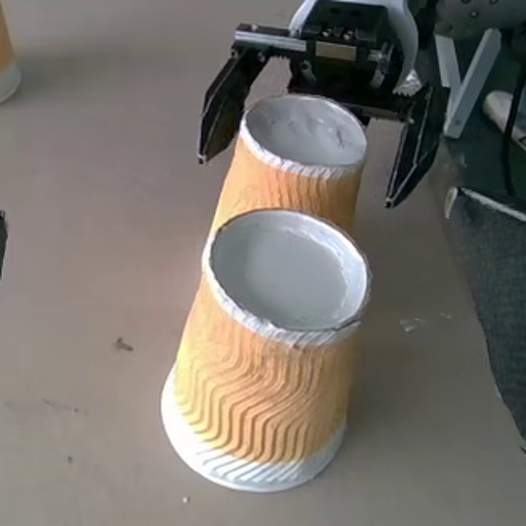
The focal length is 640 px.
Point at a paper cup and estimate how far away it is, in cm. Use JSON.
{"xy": [254, 406], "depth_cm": 20.7}
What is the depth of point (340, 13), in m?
0.306
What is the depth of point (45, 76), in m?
0.428
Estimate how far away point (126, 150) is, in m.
0.372
